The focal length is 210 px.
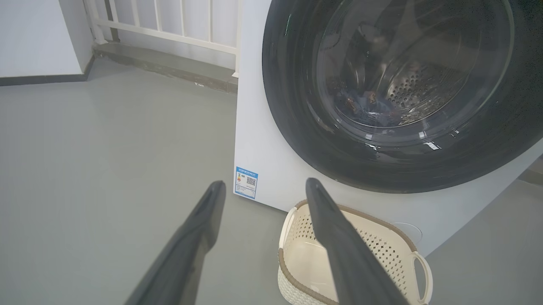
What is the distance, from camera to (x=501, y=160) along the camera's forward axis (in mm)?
337

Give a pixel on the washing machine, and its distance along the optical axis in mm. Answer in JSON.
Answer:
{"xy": [263, 148], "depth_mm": 523}

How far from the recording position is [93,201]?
584mm

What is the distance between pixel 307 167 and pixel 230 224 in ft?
0.920

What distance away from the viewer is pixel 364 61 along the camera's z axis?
0.382m

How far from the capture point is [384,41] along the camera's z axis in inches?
13.97

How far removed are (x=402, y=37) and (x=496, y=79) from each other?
16.5 cm

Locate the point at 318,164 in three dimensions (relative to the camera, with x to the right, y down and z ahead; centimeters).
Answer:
(10.3, 0.3, 45.8)

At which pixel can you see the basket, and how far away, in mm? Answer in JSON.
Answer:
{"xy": [381, 246], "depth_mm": 520}

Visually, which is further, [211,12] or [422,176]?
[211,12]

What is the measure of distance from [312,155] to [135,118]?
909 millimetres

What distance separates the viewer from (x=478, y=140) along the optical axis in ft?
1.132

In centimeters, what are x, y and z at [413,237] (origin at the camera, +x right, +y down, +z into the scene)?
(37.6, 19.7, 54.1)

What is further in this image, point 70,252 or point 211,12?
point 211,12

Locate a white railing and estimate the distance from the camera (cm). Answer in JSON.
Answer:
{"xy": [171, 36], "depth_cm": 129.7}

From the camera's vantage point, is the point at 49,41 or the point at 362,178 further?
the point at 49,41

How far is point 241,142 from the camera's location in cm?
53.3

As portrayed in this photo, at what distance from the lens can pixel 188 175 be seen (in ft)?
2.367

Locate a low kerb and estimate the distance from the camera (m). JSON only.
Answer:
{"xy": [169, 67], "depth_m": 1.341}

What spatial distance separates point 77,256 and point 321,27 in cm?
71.6

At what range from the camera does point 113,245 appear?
498 mm
